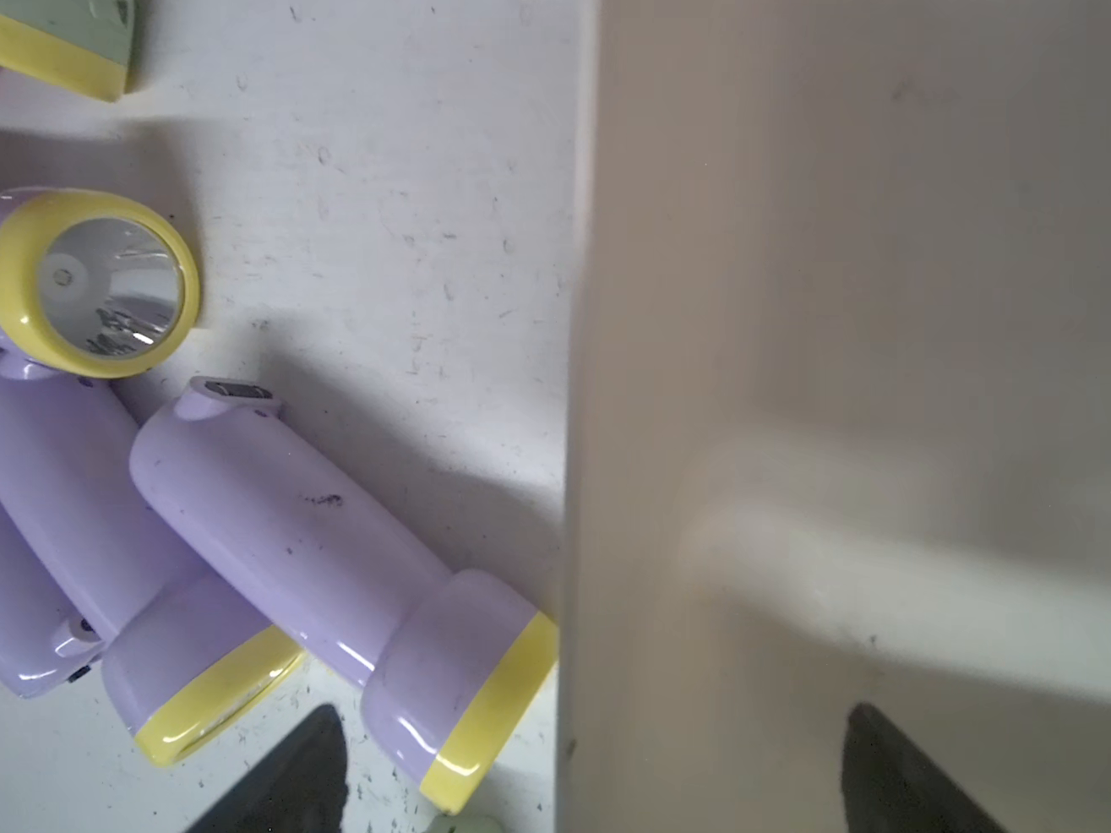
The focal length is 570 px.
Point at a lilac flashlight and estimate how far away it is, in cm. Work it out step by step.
Position in the image: (439, 639)
Opposite edges: (186, 389), (511, 732)
Span in the image = √((511 - 186)² + (732 - 389)²) = 473 px
Physical span ≈ 11.4 cm
Depth = focal length × physical span / span in the image = 570 × 11.4 / 473 = 13.7 cm
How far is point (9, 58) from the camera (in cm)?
13.4
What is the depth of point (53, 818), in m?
0.246
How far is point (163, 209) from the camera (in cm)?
17.0
